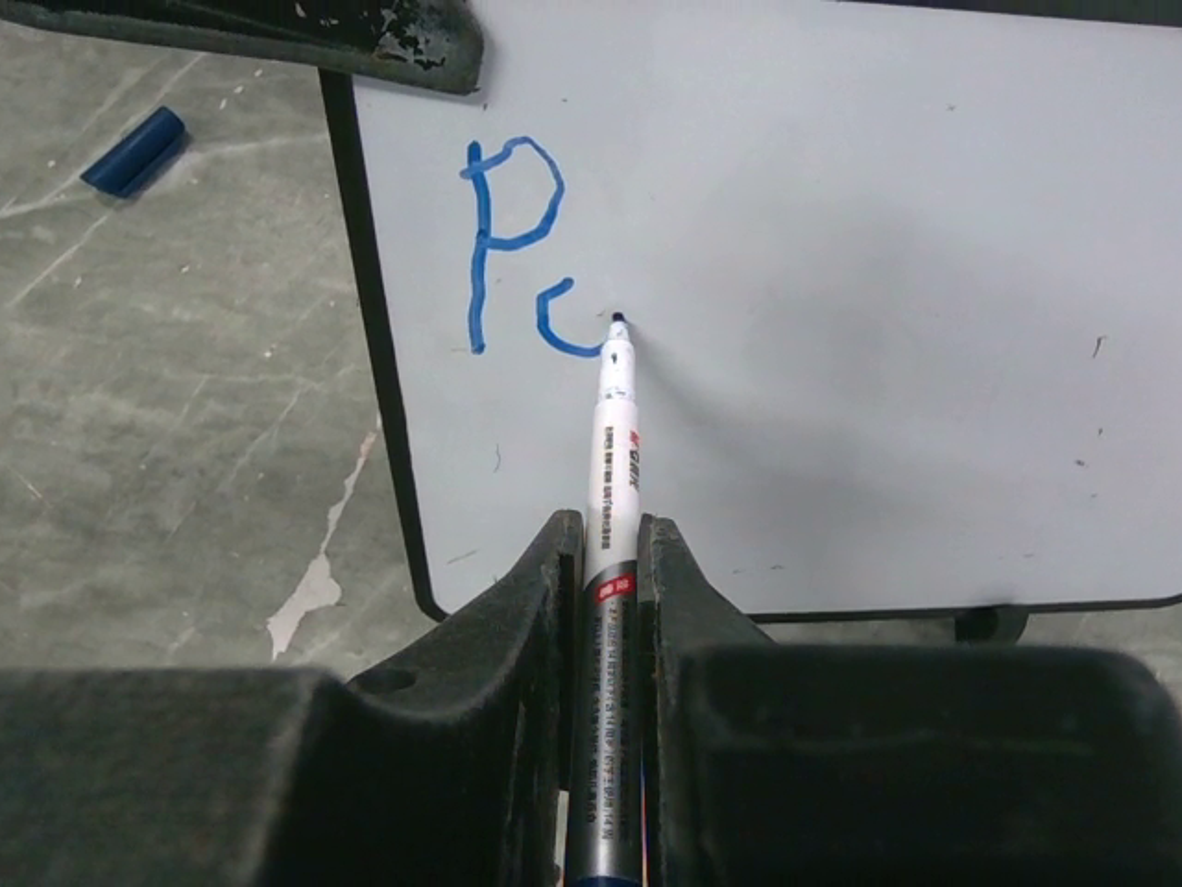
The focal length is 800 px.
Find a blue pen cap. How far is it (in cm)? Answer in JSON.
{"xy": [126, 167], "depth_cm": 30.4}
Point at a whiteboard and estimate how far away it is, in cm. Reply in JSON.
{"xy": [996, 250], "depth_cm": 19.5}
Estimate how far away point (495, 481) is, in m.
0.235
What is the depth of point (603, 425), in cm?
16.1
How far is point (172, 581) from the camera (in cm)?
28.7
